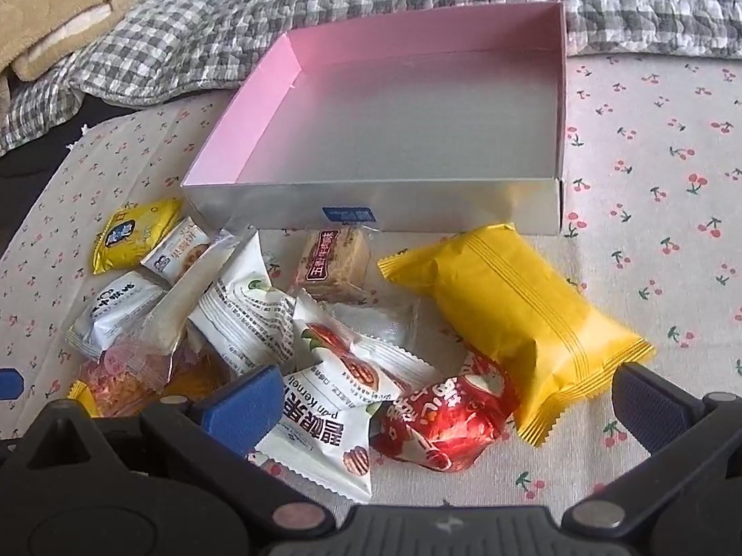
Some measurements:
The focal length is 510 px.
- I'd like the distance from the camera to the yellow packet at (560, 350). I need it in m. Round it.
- 0.21 metres
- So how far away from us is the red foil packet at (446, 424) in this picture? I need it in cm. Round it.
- 20 centimetres
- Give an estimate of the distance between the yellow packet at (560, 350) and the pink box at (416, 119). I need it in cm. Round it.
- 23 centimetres
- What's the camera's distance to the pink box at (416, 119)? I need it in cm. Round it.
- 37 centimetres
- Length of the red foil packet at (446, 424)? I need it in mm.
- 60 millimetres
